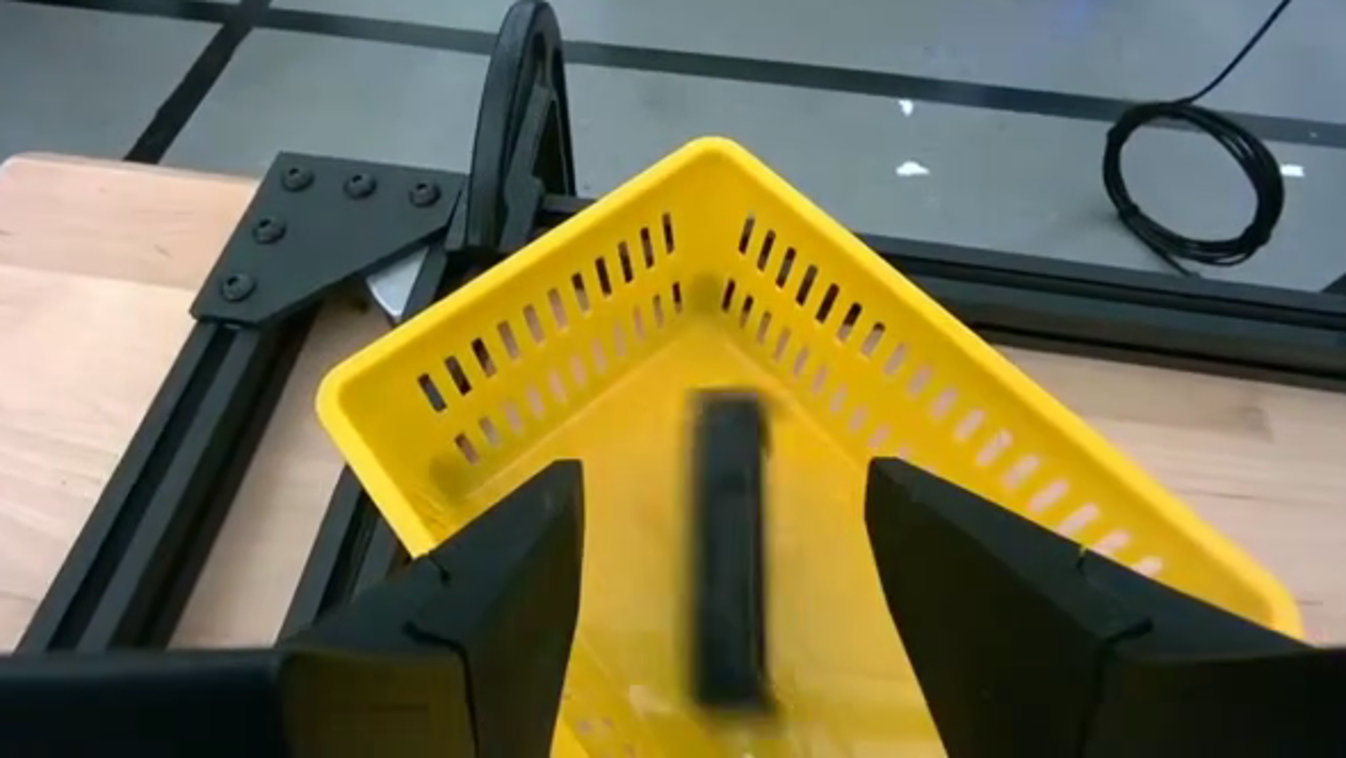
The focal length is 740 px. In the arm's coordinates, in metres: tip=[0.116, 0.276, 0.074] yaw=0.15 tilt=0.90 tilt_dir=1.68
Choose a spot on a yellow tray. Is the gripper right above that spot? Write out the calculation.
Yellow tray: at (831, 325)
Going straight down, the gripper lands at: (679, 607)
Offset right in the picture ≈ 0.035 m
Offset up in the picture ≈ 0.059 m
Picture right, in the arm's axes = (cos(yaw), sin(yaw)) = (cos(0.15), sin(0.15)) = (0.989, 0.149)
Picture up, in the arm's axes = (-sin(yaw), cos(yaw)) = (-0.149, 0.989)
Move = offset right * picture right + offset up * picture up = 0.035 * (0.989, 0.149) + 0.059 * (-0.149, 0.989) = (0.026, 0.064) m
Target = tip + move = (0.116, 0.276) + (0.026, 0.064) = (0.142, 0.340) m
Distance to move = sqrt(0.026^2 + 0.064^2) = 0.069 m
Lined up (within 0.02 m)? 0.069 >= 0.02, so no
